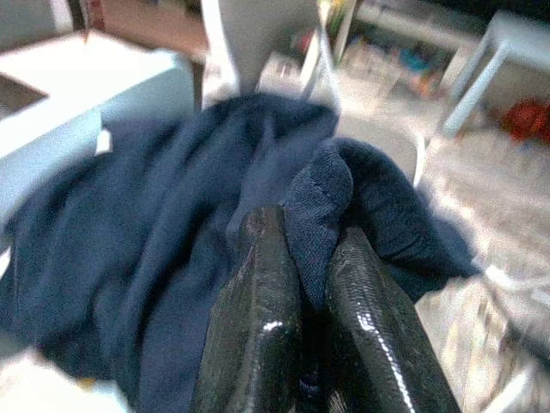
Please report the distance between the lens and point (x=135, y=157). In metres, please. 0.187
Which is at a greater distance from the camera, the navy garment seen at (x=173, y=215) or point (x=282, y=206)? navy garment seen at (x=173, y=215)
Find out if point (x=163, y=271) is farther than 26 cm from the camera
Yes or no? No
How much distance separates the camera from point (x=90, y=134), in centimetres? 33.4
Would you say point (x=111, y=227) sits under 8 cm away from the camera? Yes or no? No
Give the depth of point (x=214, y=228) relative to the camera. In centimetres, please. 15.8
